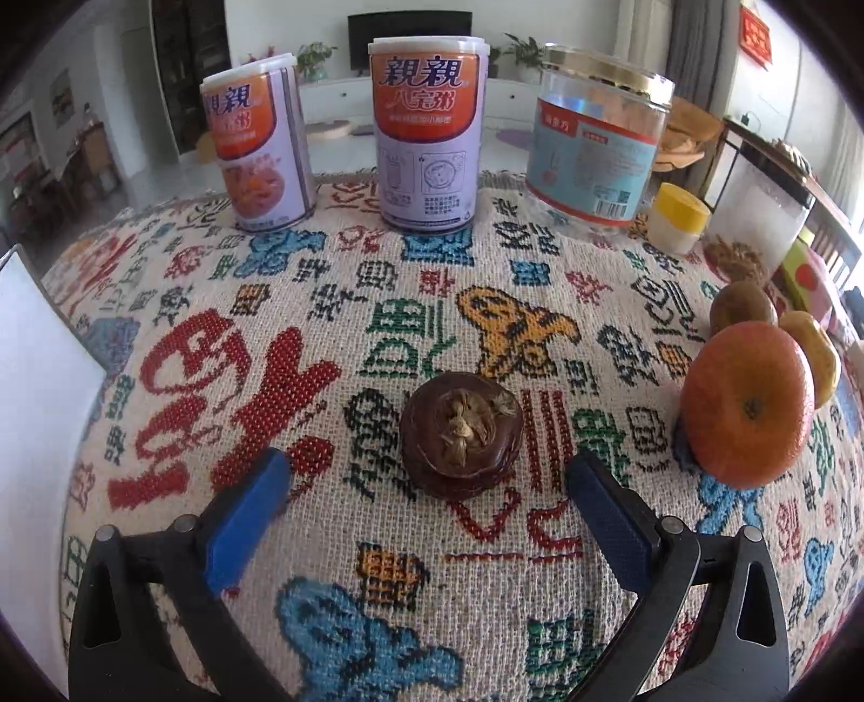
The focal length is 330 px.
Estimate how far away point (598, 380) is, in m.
0.132
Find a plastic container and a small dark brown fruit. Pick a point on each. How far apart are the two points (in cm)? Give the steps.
Plastic container: at (427, 81), depth ≈ 11.7 cm
Small dark brown fruit: at (460, 425), depth ≈ 9.7 cm
Offset in the image plane ≈ 15.0 cm
Depth offset = 11.7 - 9.7 = 2.0 cm
Total distance = √(offset in the image plane² + depth offset²) = √(15.0² + 2.0²) = 15.1 cm
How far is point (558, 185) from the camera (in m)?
0.181
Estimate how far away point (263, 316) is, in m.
0.152
